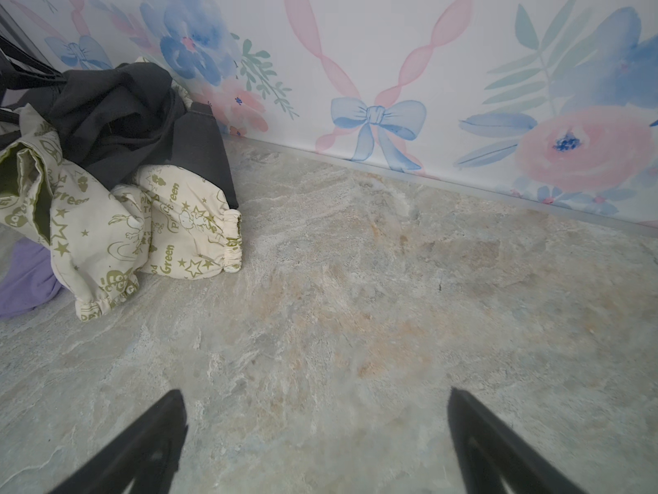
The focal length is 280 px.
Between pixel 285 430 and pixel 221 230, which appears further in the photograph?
pixel 221 230

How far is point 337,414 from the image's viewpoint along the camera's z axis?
1.025ft

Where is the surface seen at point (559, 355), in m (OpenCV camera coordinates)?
(0.270, 0.119, 0.336)

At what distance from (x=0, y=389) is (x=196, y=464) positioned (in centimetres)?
28.0

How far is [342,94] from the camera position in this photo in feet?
1.351

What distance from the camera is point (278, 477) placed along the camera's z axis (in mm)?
288

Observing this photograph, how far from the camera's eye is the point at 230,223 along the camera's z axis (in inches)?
14.15

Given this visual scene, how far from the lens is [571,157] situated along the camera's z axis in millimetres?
387

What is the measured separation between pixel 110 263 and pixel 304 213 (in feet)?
0.863

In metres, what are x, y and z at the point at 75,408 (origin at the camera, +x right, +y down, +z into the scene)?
(-0.306, 0.183, 0.319)

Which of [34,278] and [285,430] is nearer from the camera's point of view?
[285,430]

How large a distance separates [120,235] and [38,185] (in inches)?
3.69

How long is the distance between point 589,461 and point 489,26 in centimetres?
43.2

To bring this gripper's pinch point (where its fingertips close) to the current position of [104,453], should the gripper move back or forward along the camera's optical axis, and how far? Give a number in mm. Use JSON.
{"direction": "back", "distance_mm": 29}

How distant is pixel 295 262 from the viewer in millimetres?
398

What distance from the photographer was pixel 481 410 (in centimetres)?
8.0

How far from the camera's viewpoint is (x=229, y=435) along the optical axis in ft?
0.999

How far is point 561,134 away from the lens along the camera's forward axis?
0.367 metres

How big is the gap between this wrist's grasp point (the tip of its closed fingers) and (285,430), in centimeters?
25.8

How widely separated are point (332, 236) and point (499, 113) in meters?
0.267

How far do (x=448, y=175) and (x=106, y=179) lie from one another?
505mm

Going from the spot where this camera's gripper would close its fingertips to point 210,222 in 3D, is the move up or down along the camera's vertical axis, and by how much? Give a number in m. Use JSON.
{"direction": "up", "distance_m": 0.081}

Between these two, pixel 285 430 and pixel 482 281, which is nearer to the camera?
pixel 285 430

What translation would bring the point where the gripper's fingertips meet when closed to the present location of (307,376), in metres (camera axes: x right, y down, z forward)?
(-0.022, 0.095, 0.237)

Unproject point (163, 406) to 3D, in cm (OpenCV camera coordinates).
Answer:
(-5.0, 4.5, 8.1)
